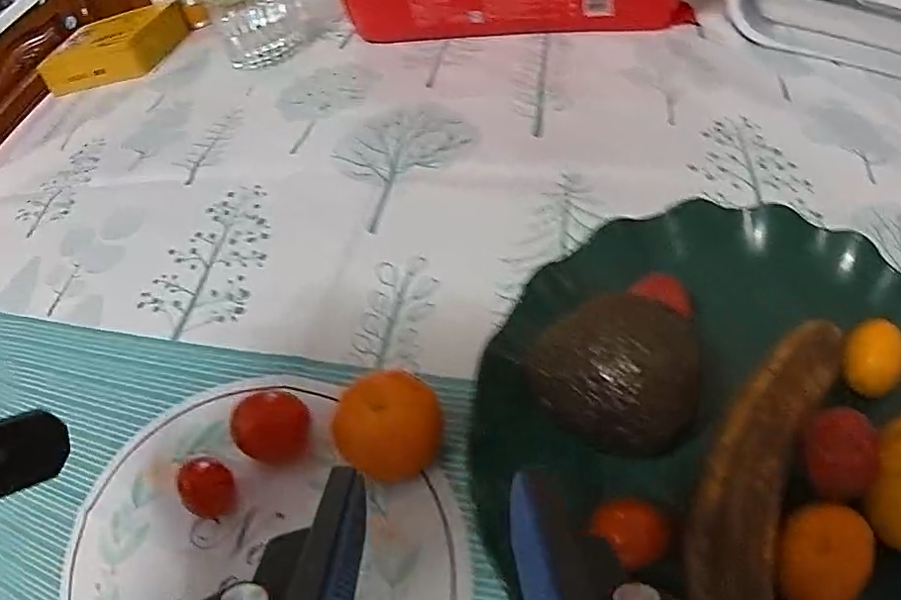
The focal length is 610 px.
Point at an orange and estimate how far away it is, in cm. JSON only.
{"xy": [387, 424], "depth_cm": 23.0}
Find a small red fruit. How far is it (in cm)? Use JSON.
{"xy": [206, 486], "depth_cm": 24.2}
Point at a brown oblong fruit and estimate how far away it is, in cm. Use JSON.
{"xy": [729, 545], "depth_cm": 17.2}
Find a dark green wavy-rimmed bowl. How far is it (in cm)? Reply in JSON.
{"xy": [756, 272], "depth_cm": 26.3}
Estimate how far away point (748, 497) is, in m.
0.179
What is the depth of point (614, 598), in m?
0.078
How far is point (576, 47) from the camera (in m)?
0.432
